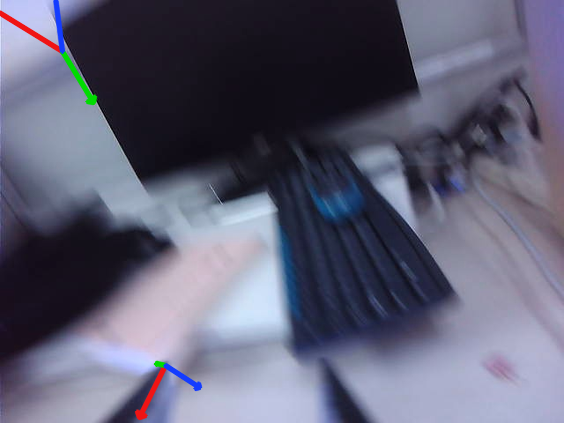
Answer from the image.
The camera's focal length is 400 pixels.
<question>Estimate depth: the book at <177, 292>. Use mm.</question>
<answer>506 mm.</answer>
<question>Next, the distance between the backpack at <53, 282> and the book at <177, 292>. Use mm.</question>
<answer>182 mm.</answer>
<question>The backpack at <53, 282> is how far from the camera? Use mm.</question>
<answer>544 mm.</answer>
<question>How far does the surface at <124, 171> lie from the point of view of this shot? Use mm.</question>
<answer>929 mm.</answer>
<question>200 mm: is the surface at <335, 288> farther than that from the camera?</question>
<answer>Yes.</answer>
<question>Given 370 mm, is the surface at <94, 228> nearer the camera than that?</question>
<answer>No.</answer>
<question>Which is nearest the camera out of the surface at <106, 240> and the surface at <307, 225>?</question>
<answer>The surface at <307, 225>.</answer>
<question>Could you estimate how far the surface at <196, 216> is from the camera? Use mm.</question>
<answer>793 mm.</answer>
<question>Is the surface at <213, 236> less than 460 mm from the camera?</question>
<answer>No.</answer>
